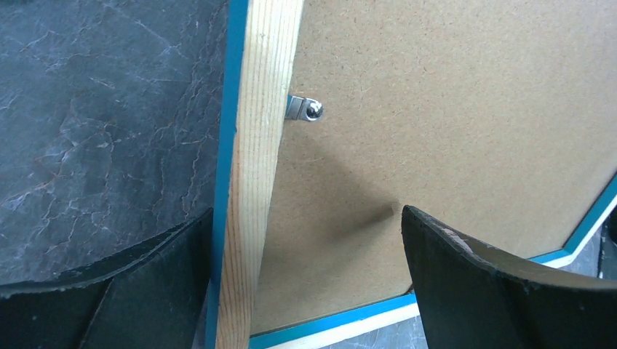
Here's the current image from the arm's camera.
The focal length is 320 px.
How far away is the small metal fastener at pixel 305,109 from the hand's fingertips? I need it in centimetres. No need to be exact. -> roughly 6 cm
